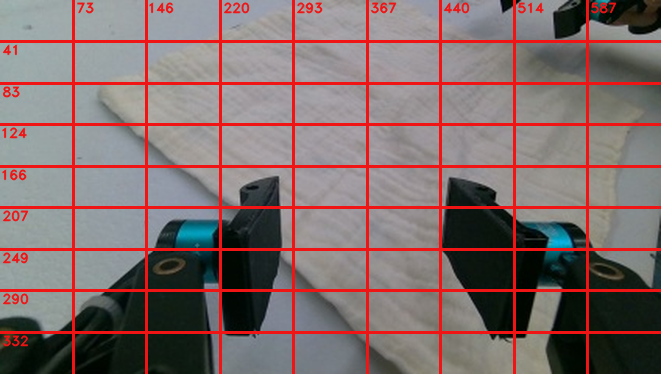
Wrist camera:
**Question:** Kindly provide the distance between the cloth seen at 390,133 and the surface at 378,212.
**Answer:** Roughly 7 centimeters.

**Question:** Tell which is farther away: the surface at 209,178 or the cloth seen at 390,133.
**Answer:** The cloth seen at 390,133.

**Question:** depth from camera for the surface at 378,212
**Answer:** Roughly 17 centimeters.

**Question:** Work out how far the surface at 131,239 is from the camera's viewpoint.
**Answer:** Roughly 15 centimeters.

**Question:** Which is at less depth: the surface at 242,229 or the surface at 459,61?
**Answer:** The surface at 242,229.

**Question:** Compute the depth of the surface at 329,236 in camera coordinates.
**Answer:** Roughly 16 centimeters.

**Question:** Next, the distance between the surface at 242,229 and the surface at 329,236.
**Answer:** Roughly 9 centimeters.

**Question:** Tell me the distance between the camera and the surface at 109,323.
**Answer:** Roughly 6 centimeters.

